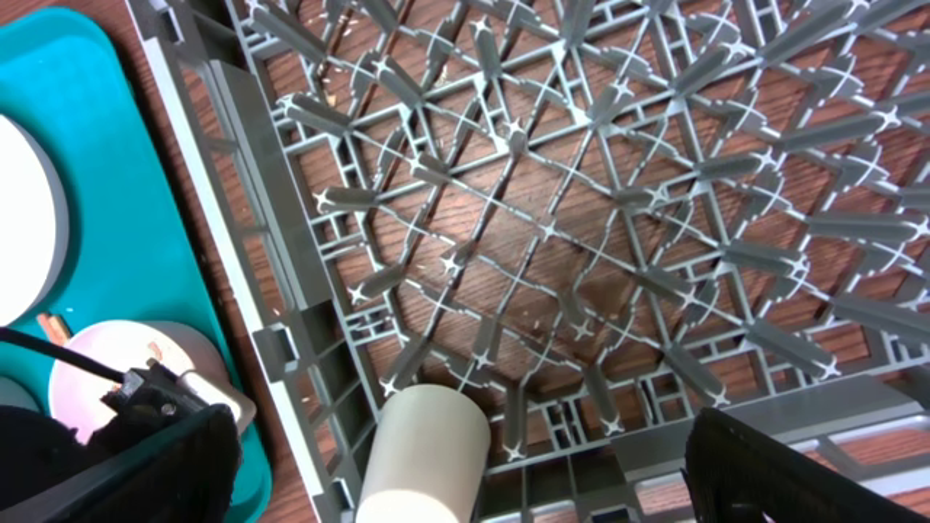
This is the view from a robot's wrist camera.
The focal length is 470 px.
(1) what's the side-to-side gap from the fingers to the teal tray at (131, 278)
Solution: left by 258 mm
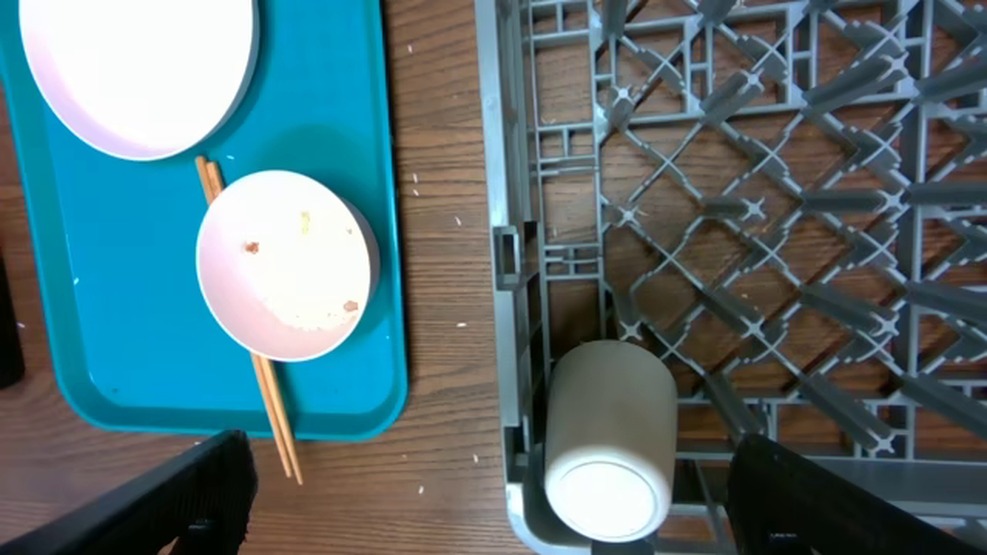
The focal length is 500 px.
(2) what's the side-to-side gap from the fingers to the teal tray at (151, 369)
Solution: left by 275 mm
